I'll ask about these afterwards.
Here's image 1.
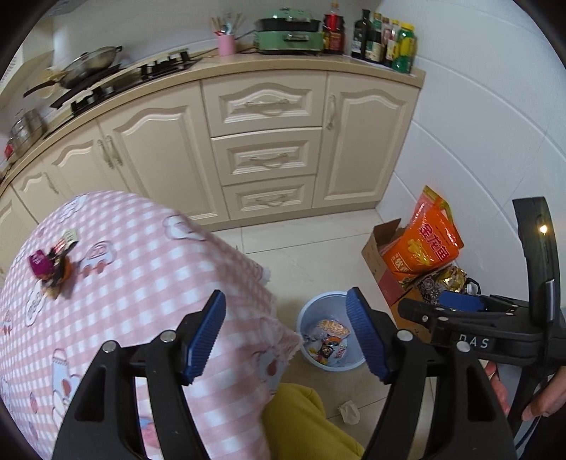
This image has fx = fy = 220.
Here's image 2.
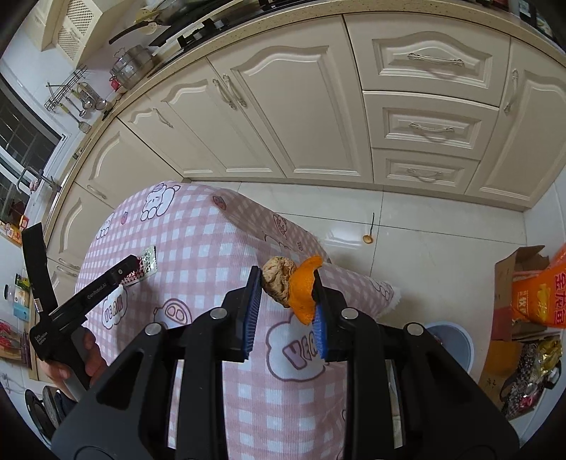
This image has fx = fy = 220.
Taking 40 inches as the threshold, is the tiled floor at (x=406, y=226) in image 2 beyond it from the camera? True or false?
False

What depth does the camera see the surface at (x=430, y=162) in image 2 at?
23.8 inches

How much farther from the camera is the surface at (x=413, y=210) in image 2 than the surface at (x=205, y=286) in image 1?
25.0 inches

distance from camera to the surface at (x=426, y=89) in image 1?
22.2 inches

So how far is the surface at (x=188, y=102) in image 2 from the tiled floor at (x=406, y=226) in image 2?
39.0 inches

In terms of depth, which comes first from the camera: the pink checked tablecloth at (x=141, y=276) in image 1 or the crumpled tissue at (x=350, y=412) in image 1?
The pink checked tablecloth

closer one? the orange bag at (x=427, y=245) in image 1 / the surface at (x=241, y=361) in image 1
The surface at (x=241, y=361) in image 1

